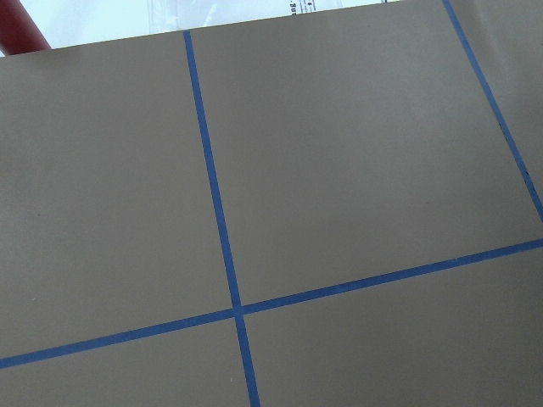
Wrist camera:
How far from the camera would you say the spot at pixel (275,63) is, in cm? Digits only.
55.2
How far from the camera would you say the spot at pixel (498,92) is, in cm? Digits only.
55.6
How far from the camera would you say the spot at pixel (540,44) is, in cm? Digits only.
59.0
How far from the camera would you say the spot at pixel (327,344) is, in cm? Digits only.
43.5
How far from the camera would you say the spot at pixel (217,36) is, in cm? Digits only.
56.2
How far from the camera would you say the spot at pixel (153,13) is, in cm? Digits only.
66.5
